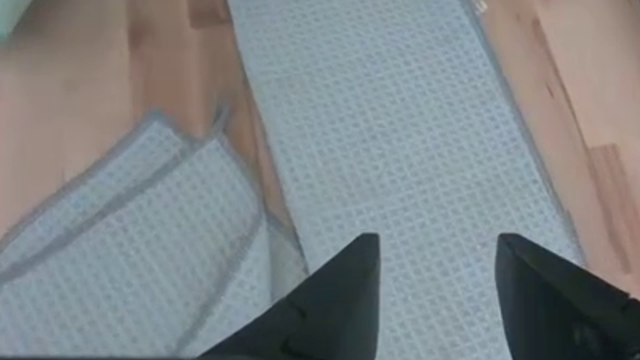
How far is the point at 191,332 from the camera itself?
0.318 meters

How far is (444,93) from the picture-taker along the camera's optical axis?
36.7cm

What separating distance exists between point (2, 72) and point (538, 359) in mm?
397

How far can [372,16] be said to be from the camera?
15.28 inches

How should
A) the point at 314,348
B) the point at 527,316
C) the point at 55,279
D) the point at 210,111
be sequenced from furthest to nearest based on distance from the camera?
the point at 210,111, the point at 55,279, the point at 527,316, the point at 314,348

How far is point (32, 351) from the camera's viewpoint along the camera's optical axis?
1.044 ft

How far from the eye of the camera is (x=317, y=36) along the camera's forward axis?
0.383 m

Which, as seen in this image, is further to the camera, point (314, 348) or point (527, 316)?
point (527, 316)

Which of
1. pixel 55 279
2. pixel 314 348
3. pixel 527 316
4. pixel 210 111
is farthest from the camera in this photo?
pixel 210 111

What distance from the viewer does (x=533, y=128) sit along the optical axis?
14.07 inches

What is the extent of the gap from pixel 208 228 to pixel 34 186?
112 millimetres

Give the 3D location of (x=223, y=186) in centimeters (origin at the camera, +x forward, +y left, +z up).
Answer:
(34.7, 6.1, -0.4)

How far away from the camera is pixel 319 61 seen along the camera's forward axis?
376 mm

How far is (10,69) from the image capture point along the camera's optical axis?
0.376 m

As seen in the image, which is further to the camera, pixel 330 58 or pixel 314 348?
pixel 330 58

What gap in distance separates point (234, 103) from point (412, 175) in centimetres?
13.1

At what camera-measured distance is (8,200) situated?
1.138 ft

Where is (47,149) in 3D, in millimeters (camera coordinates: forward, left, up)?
(358, 173, 20)

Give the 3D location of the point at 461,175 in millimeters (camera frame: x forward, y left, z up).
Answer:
(347, -97, 3)

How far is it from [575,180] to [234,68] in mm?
252

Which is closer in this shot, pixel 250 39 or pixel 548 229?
pixel 548 229

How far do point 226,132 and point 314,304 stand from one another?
0.297m

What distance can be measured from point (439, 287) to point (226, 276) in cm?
13.0
